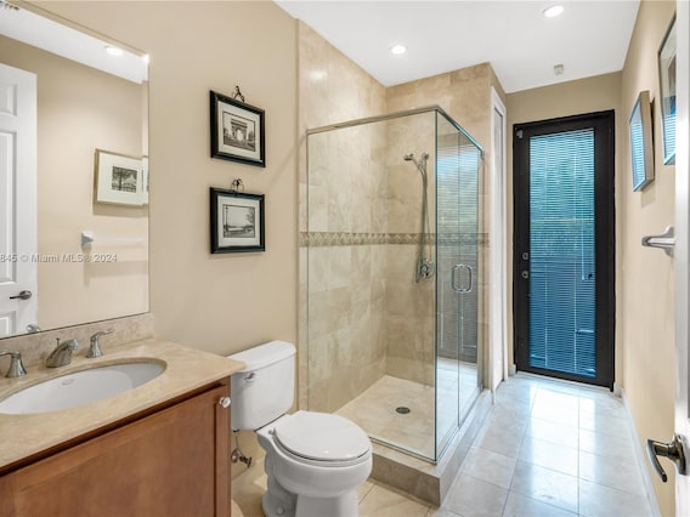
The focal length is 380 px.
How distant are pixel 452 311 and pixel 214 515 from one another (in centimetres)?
176

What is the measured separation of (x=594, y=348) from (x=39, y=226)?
151 inches

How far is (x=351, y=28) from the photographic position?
7.90 feet

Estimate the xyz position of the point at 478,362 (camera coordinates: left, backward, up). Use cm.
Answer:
(-105, -295, -82)

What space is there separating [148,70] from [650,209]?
243 centimetres

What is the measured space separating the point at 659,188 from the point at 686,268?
4.45 ft

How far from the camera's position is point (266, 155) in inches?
82.3

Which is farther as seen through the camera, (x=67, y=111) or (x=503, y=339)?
(x=503, y=339)

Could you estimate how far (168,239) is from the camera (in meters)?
1.63

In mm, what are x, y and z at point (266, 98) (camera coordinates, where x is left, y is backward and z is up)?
(432, -2084, 882)

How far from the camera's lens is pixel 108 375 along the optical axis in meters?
1.31

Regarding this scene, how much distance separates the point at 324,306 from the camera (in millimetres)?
2518

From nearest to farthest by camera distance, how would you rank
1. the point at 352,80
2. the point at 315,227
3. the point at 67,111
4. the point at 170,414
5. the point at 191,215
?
1. the point at 170,414
2. the point at 67,111
3. the point at 191,215
4. the point at 315,227
5. the point at 352,80

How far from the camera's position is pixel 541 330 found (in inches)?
135

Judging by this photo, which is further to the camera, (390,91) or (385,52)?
(390,91)

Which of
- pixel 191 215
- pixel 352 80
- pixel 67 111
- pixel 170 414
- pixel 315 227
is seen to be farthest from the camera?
pixel 352 80

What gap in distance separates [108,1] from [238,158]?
75 cm

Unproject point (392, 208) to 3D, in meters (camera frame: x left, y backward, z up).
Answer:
(-0.35, -2.71, 0.36)

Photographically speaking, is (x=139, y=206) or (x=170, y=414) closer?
(x=170, y=414)

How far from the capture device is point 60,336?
1.31m

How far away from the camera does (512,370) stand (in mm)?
3512

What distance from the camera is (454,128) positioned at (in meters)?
2.33

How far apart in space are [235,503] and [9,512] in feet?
3.60
